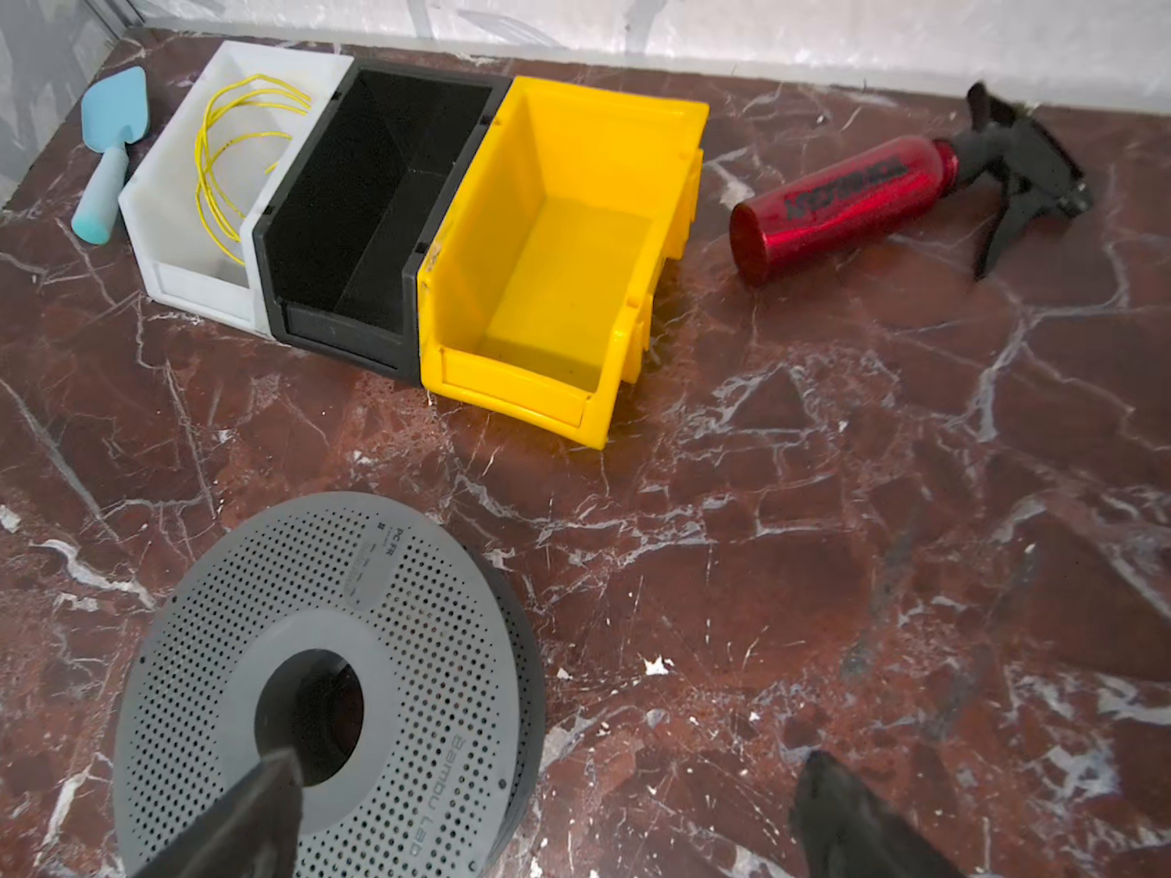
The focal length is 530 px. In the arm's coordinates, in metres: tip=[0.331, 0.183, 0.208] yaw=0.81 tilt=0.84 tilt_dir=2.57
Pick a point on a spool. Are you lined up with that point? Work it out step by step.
Spool: pixel (332, 583)
Where the gripper would land if lowered vertically: (617, 711)
Offset right in the picture ≈ -0.130 m
Offset up in the picture ≈ 0.057 m
Picture right, in the arm's axes = (cos(yaw), sin(yaw)) = (cos(0.81), sin(0.81)) = (0.689, 0.724)
Picture up, in the arm's axes = (-sin(yaw), cos(yaw)) = (-0.724, 0.689)
Move = offset right × picture right + offset up × picture up = -0.130 × (0.689, 0.724) + 0.057 × (-0.724, 0.689) = (-0.131, -0.055) m
New position = tip + move = (0.331, 0.183) + (-0.131, -0.055) = (0.200, 0.128) m
Length of the move = √((-0.131)² + (-0.055)²) = 0.142 m
Lined up (within 0.02 m)? 0.142 ≥ 0.02, so no
